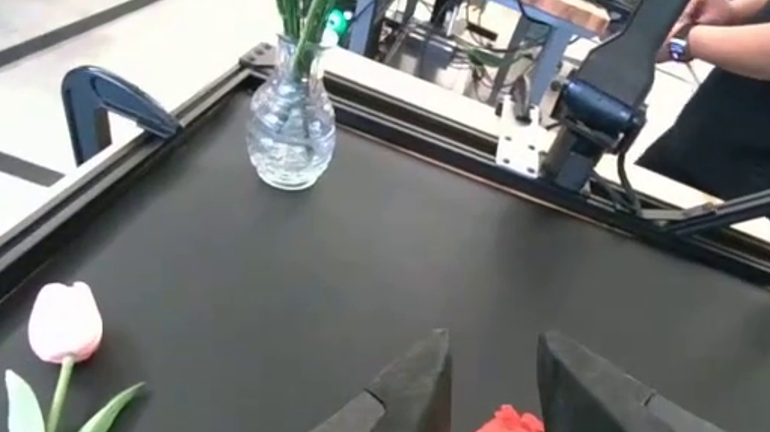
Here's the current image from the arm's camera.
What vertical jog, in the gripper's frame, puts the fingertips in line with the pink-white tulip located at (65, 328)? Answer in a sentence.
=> The gripper's vertical error to the pink-white tulip located at (65, 328), expressed in its own frame, is 2.5 in down.
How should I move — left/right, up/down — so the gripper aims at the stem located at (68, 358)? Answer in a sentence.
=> The sideways and vertical offset from the gripper's axis to the stem located at (68, 358) is 8.6 in left and 3.1 in down.
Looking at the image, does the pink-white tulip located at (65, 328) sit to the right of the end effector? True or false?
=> False
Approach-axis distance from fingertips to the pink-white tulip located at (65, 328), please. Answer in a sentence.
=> Moving straight along its axis, the tool tip reaches the level of the pink-white tulip located at (65, 328) after 5.4 in.
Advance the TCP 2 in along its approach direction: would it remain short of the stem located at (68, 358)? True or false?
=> True
